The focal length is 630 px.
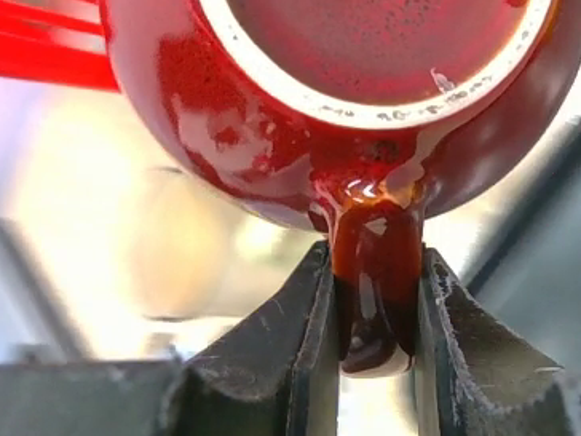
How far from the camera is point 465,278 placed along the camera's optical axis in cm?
31.5

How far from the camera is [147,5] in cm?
10.7

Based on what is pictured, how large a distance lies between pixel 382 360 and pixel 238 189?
4.2 centimetres

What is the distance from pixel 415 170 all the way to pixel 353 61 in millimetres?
21

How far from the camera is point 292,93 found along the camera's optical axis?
0.096 metres

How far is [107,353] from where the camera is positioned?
1.875 feet

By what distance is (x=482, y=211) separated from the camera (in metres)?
0.330

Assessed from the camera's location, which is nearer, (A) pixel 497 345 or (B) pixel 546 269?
(A) pixel 497 345

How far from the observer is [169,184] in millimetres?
387

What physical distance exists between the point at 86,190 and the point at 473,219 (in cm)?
40.6

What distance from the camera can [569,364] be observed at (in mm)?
290

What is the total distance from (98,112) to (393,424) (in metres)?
0.413

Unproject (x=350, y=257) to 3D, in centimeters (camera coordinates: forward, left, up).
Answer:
(10.8, -1.0, -0.7)

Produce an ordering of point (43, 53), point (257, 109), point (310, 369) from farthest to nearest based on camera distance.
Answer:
point (43, 53), point (257, 109), point (310, 369)

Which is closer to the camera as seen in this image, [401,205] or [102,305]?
[401,205]

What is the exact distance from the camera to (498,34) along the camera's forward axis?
9.5cm

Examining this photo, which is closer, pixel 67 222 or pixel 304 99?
pixel 304 99

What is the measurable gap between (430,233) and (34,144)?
50.5 centimetres

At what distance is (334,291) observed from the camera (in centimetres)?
11.3

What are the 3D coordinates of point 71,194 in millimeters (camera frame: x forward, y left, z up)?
(640, 209, 24)

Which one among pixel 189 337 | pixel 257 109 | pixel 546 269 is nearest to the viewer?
pixel 257 109

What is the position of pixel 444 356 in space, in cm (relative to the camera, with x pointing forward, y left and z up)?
(8.2, -2.0, -1.8)

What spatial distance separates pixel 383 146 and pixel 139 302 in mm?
322
